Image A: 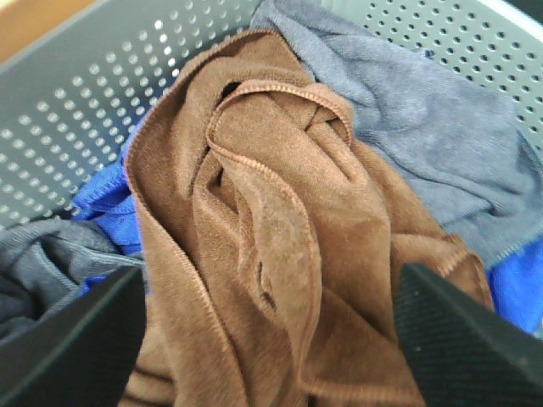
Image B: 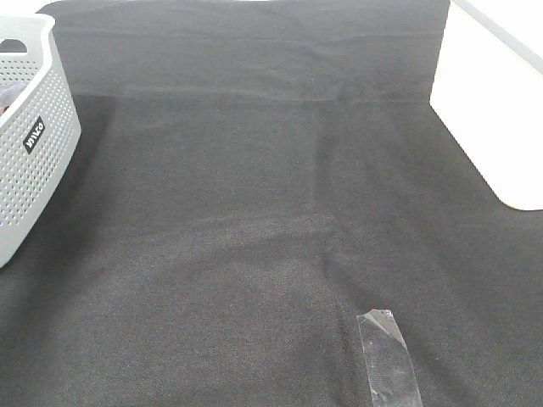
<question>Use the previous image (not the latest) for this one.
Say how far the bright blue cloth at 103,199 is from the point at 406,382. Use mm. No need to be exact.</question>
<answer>203 mm.</answer>
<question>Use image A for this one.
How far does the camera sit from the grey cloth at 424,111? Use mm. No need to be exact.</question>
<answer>286 mm.</answer>
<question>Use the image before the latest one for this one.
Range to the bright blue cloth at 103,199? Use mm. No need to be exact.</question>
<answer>271 mm.</answer>
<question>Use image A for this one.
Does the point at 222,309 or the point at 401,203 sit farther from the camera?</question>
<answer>The point at 401,203.</answer>
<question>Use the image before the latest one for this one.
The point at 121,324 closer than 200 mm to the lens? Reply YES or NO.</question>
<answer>YES.</answer>
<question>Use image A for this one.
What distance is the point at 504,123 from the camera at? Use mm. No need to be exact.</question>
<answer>270 mm.</answer>
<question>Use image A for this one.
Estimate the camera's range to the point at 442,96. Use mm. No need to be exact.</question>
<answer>287 mm.</answer>
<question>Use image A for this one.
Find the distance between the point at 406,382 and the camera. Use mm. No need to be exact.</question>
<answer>182 mm.</answer>
